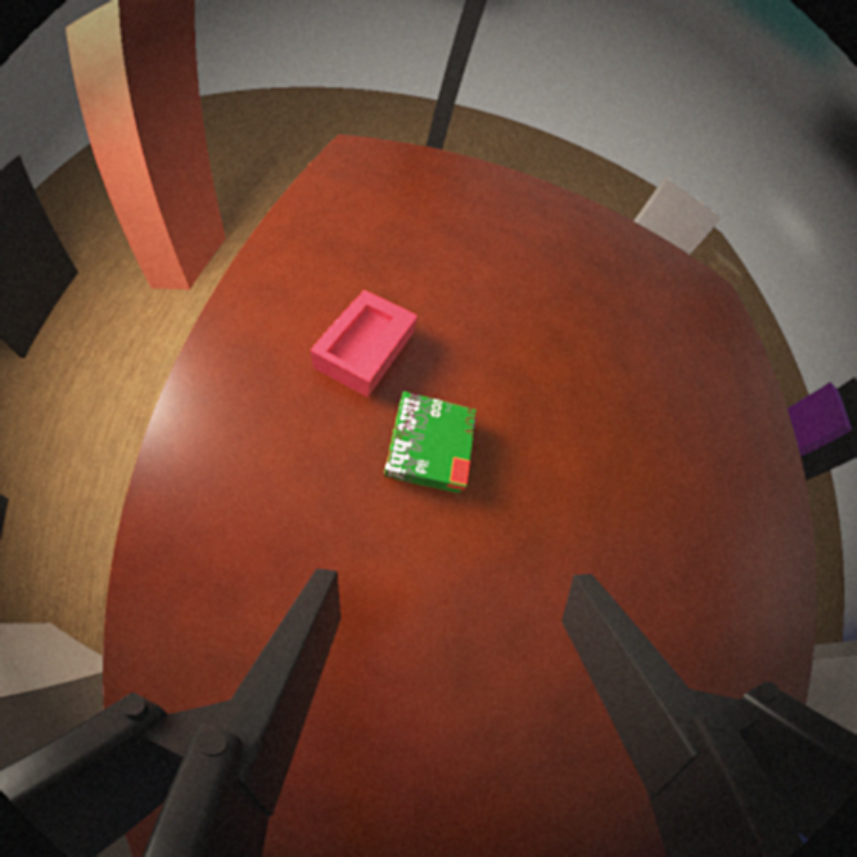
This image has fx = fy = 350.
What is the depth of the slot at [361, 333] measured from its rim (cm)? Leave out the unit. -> 0.8
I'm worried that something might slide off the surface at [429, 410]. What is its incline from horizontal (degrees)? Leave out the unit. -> 0
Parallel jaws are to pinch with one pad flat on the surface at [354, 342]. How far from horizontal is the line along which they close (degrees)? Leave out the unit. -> 90
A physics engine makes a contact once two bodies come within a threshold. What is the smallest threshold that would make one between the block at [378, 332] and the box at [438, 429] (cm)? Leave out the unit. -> 2.9
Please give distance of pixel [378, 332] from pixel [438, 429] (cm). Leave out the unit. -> 11.3
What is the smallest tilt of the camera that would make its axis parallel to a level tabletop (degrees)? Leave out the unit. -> 64
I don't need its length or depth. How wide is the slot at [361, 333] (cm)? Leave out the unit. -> 3.1
